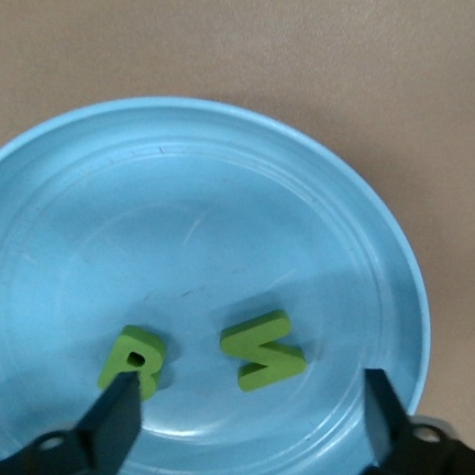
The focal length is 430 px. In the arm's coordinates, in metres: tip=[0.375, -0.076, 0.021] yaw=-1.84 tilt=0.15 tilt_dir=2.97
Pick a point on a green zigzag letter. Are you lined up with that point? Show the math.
Green zigzag letter: at (264, 351)
Going straight down, the gripper lands at: (253, 355)
Error right in the picture ≈ 0.005 m
Error up in the picture ≈ 0.001 m
Picture right, in the arm's axes = (cos(yaw), sin(yaw)) = (cos(-1.84), sin(-1.84)) = (-0.266, -0.964)
Picture up, in the arm's axes = (-sin(yaw), cos(yaw)) = (0.964, -0.266)
Move = error right × picture right + error up × picture up = 0.005 × (-0.266, -0.964) + 0.001 × (0.964, -0.266) = (0.000, -0.005) m
Target = tip + move = (0.375, -0.076) + (0.000, -0.005) = (0.375, -0.081) m
Distance to move = √(0.000² + (-0.005)²) = 0.005 m
Lined up (within 0.02 m)? 0.005 < 0.02, so yes
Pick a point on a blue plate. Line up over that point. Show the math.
Blue plate: at (168, 183)
Going straight down, the gripper lands at: (253, 355)
Error right in the picture ≈ -0.032 m
Error up in the picture ≈ 0.074 m
Picture right, in the arm's axes = (cos(yaw), sin(yaw)) = (cos(-1.84), sin(-1.84)) = (-0.266, -0.964)
Picture up, in the arm's axes = (-sin(yaw), cos(yaw)) = (0.964, -0.266)
Move = error right × picture right + error up × picture up = -0.032 × (-0.266, -0.964) + 0.074 × (0.964, -0.266) = (0.080, 0.011) m
Target = tip + move = (0.375, -0.076) + (0.080, 0.011) = (0.455, -0.065) m
Distance to move = √(0.080² + 0.011²) = 0.081 m
Lined up already (within 0.02 m)? 0.081 ≥ 0.02, so no
